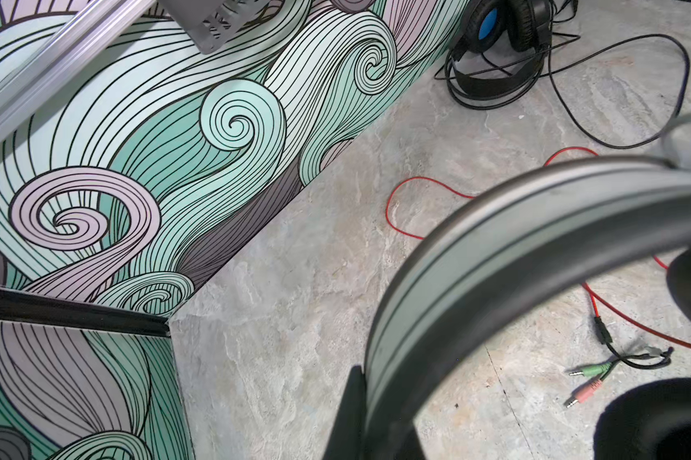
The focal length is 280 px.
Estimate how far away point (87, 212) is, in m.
0.45
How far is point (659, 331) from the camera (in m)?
0.32
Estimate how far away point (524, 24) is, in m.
0.49
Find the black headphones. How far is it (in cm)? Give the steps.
Pixel: (518, 11)
Endpoints: (456, 32), (547, 49)
Span in the image = sqrt((547 - 456)^2 + (49 - 32)^2) = 93 px
True span: about 17.1 cm
Depth = focal length * true span / span in the image = 280 * 17.1 / 93 = 51.5 cm
